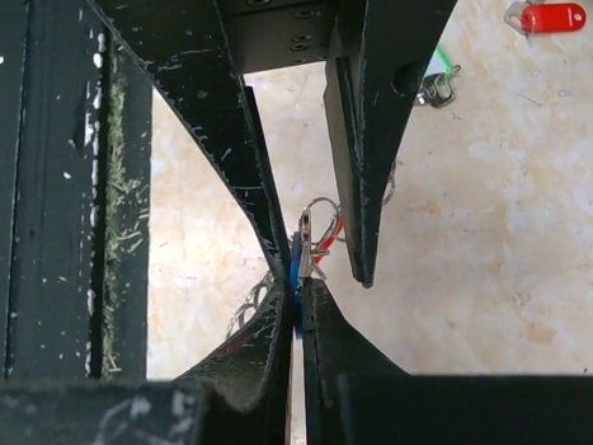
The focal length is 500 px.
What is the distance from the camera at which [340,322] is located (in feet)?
0.345

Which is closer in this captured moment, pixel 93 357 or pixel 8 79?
pixel 93 357

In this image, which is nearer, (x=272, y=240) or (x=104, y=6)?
(x=104, y=6)

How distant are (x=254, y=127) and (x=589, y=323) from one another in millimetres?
309

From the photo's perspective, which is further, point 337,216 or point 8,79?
point 8,79

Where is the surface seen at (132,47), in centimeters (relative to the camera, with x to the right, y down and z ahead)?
(-3.0, -3.2, 9.3)

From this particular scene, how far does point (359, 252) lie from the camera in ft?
0.514

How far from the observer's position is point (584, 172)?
0.346 m

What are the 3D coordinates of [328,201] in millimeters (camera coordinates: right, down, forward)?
(23, -15, 362)

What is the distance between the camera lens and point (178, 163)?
0.378m

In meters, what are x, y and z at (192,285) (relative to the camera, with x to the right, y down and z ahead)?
(-0.075, 0.045, 0.364)

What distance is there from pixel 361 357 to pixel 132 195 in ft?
1.114

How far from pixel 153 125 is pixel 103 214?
0.257 ft

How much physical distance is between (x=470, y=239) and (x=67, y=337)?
0.298 m

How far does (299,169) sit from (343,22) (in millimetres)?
245

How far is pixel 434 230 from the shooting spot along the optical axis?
0.351 meters

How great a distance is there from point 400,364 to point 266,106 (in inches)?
8.33

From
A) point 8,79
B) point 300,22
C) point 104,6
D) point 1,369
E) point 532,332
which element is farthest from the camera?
point 8,79

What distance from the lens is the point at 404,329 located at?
344 mm

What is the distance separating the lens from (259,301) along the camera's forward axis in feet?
1.165

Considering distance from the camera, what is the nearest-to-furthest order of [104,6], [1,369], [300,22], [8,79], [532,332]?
[104,6] < [300,22] < [532,332] < [1,369] < [8,79]

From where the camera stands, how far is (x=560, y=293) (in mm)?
336

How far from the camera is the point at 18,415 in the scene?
3.3cm
